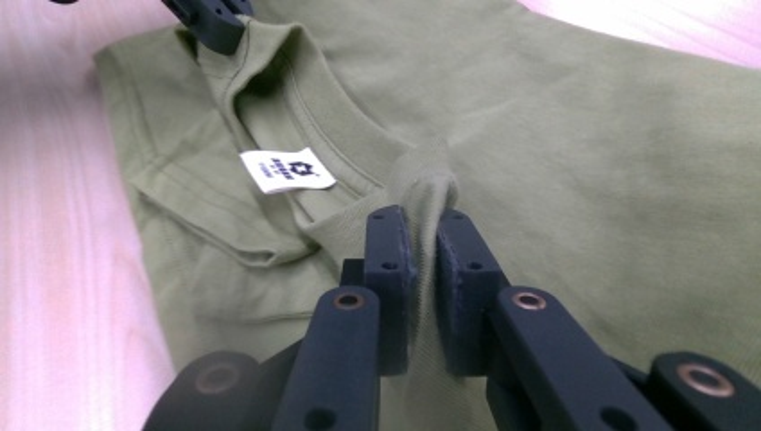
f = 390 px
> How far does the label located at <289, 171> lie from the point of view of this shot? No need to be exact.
The depth is 0.17m.
